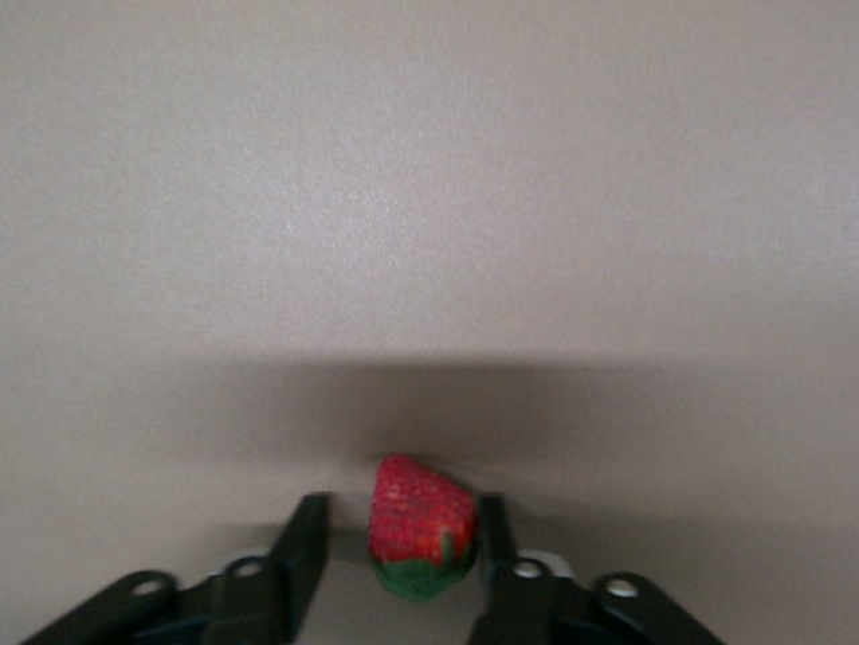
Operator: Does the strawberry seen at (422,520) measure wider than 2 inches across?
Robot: Nope
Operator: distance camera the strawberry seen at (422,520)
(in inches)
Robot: 5.2 inches
